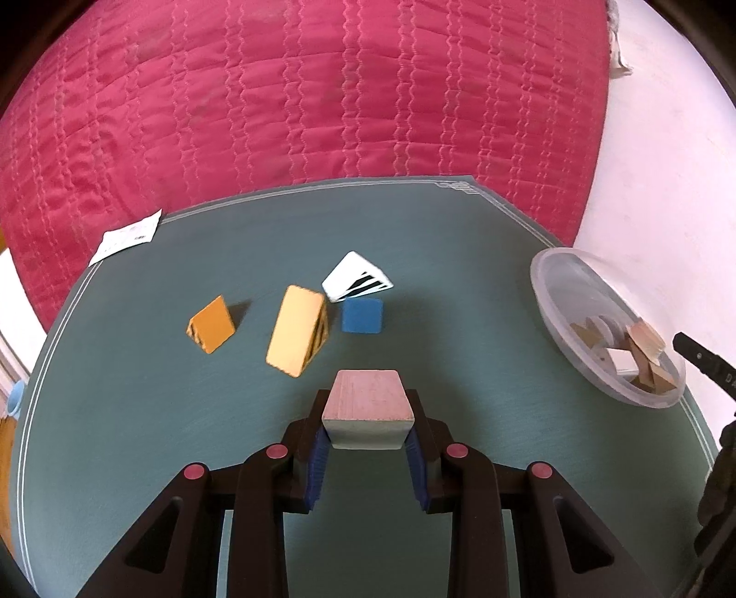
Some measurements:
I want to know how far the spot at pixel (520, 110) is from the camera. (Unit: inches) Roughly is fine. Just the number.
17
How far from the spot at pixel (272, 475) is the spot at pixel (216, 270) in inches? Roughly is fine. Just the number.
11
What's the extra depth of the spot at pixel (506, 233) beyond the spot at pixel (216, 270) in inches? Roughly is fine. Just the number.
3
